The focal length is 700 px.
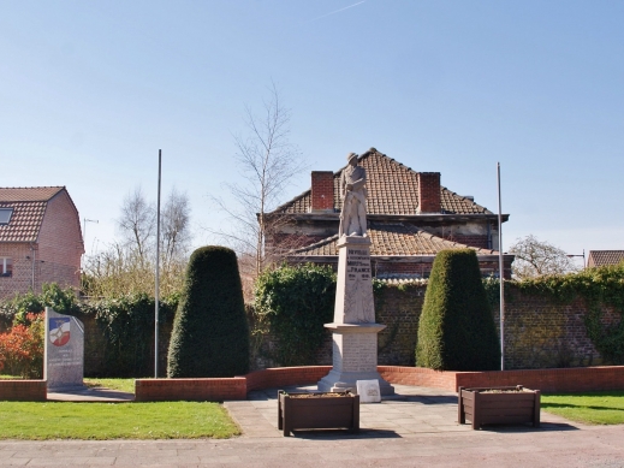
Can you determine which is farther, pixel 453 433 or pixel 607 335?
pixel 607 335

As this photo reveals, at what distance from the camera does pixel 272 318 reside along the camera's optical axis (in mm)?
20298

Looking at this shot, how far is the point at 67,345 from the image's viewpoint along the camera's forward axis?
15986mm

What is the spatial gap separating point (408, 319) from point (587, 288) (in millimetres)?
5449

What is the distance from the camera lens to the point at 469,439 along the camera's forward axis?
10.9 meters

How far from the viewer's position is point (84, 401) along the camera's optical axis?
566 inches

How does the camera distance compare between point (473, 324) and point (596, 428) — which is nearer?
point (596, 428)

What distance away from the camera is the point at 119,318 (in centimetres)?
1979

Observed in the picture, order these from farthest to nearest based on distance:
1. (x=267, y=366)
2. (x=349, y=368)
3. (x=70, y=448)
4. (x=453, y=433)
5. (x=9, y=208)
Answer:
(x=9, y=208) > (x=267, y=366) > (x=349, y=368) > (x=453, y=433) > (x=70, y=448)

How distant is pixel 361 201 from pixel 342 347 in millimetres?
3305

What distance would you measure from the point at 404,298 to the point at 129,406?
9.76 meters

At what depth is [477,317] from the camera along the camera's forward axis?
1765 cm

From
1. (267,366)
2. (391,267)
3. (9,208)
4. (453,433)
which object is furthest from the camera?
(9,208)

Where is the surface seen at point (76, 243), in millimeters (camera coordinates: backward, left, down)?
(-39238, 13415, 548)

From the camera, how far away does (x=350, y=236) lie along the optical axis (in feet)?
51.5

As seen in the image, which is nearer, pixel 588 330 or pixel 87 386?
pixel 87 386

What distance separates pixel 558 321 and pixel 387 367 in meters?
6.03

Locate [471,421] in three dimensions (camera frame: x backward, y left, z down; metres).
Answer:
(-11.92, -2.70, 3.17)

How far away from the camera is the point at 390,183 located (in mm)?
32203

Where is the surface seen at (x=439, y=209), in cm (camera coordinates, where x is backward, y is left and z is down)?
(-3050, -551, -104)

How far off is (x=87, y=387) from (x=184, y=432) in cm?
675

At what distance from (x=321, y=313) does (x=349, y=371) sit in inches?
196

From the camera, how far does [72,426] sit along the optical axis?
1106 cm
